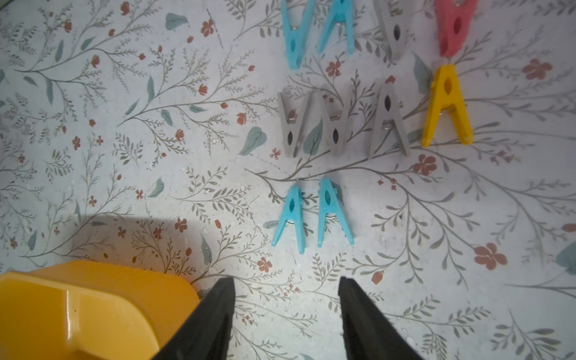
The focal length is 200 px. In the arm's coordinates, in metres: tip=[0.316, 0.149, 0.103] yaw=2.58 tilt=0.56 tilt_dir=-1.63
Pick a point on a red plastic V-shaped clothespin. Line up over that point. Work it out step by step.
Red plastic V-shaped clothespin: pixel (454, 15)
Where the gripper would land: (316, 238)
Error right in the image ≈ 0.100 m
Error up in the image ≈ 0.158 m
Image right, in the arm's axes = (cos(yaw), sin(yaw)) = (cos(2.58), sin(2.58)) = (-0.846, 0.533)
Image up, in the arm's axes = (-sin(yaw), cos(yaw)) = (-0.533, -0.846)
Move = error right × image right + error up × image up = 0.100 × (-0.846, 0.533) + 0.158 × (-0.533, -0.846) = (-0.169, -0.080) m
Goal = tip + move = (0.316, 0.149) + (-0.169, -0.080) = (0.147, 0.069) m
Length of the move = √((-0.169)² + (-0.080)²) = 0.187 m
Lined up already (within 0.02 m)? 0.187 ≥ 0.02, so no
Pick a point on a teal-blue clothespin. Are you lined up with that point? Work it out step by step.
Teal-blue clothespin: pixel (292, 205)
Where the gripper would land: (316, 238)
Error right in the image ≈ -0.021 m
Error up in the image ≈ 0.027 m
Image right, in the arm's axes = (cos(yaw), sin(yaw)) = (cos(2.58), sin(2.58)) = (-0.846, 0.533)
Image up, in the arm's axes = (-sin(yaw), cos(yaw)) = (-0.533, -0.846)
Move = error right × image right + error up × image up = -0.021 × (-0.846, 0.533) + 0.027 × (-0.533, -0.846) = (0.003, -0.034) m
Goal = tip + move = (0.316, 0.149) + (0.003, -0.034) = (0.319, 0.115) m
Length of the move = √(0.003² + (-0.034)²) = 0.034 m
Lined up (within 0.02 m)? 0.034 ≥ 0.02, so no
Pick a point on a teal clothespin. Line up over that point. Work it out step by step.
Teal clothespin: pixel (337, 15)
Where the gripper would land: (316, 238)
Error right in the image ≈ 0.019 m
Error up in the image ≈ 0.178 m
Image right, in the arm's axes = (cos(yaw), sin(yaw)) = (cos(2.58), sin(2.58)) = (-0.846, 0.533)
Image up, in the arm's axes = (-sin(yaw), cos(yaw)) = (-0.533, -0.846)
Move = error right × image right + error up × image up = 0.019 × (-0.846, 0.533) + 0.178 × (-0.533, -0.846) = (-0.111, -0.140) m
Goal = tip + move = (0.316, 0.149) + (-0.111, -0.140) = (0.205, 0.009) m
Length of the move = √((-0.111)² + (-0.140)²) = 0.179 m
Lined up already (within 0.02 m)? 0.179 ≥ 0.02, so no
